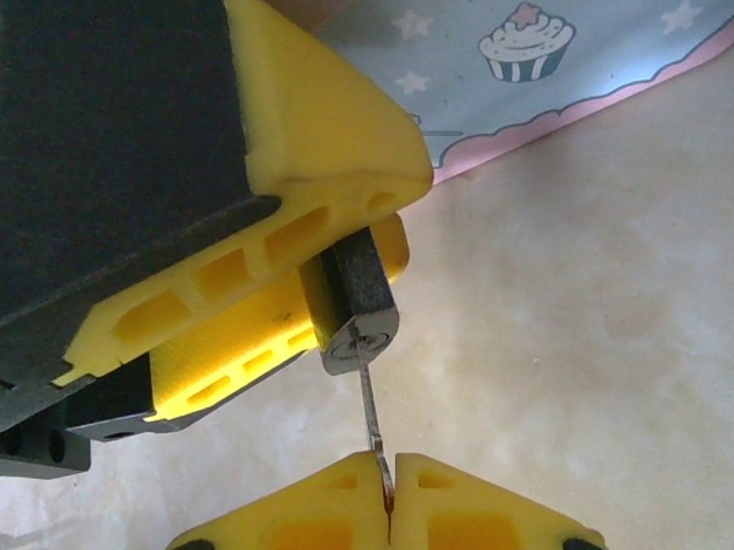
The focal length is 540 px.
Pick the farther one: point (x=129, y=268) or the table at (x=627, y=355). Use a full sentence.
When point (x=129, y=268) and the table at (x=627, y=355) are compared by camera distance, the farther is the table at (x=627, y=355).
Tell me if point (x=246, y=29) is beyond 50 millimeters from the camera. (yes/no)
Yes.
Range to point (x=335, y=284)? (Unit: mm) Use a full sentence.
In this image, the depth of point (x=335, y=284) is roughly 95 millimeters.
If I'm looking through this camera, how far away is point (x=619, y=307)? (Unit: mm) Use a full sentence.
From the viewpoint of this photo, point (x=619, y=307) is 102 millimeters away.
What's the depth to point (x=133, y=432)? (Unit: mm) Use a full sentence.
Point (x=133, y=432) lies at roughly 117 millimeters from the camera.
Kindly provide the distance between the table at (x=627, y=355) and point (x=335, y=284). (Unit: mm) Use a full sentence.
The estimated distance from point (x=335, y=284) to the table at (x=627, y=355) is 56 millimeters.
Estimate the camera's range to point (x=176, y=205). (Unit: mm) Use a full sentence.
Seen from the camera, point (x=176, y=205) lies at a depth of 67 millimeters.
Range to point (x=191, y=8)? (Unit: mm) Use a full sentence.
The camera is separated from point (x=191, y=8) by 77 millimeters.
